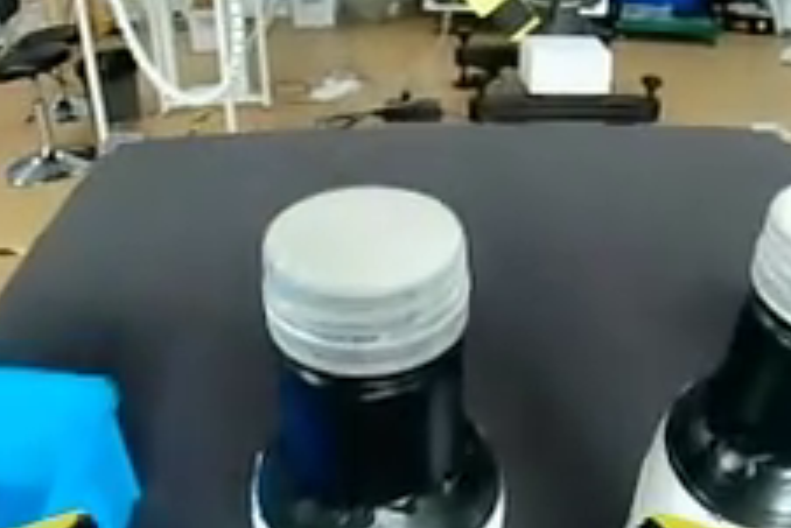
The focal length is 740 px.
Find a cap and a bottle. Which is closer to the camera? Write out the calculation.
Cap: at (365, 264), depth ≈ 13.2 cm
Bottle: at (757, 456), depth ≈ 15.7 cm
Compare the depths: 13.2 < 15.7
Answer: cap
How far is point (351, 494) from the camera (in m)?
0.15
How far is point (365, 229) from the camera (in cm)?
14.1
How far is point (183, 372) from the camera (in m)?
0.41
